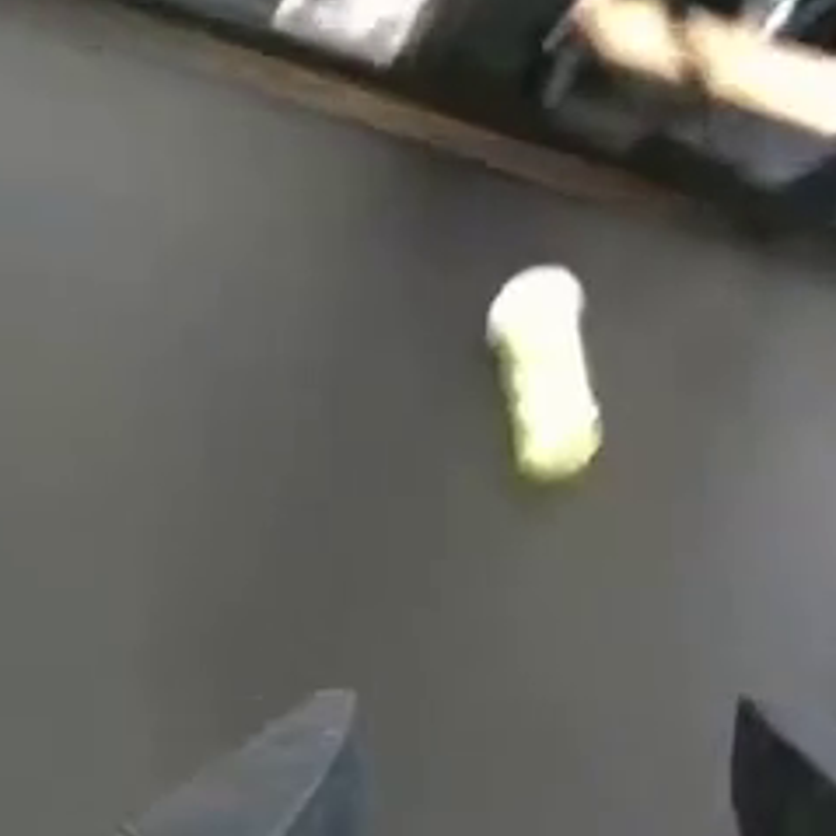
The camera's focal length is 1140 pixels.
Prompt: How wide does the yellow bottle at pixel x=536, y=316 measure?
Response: Something like 2.6 centimeters.

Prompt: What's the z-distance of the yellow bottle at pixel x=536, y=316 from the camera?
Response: Around 35.4 centimeters.

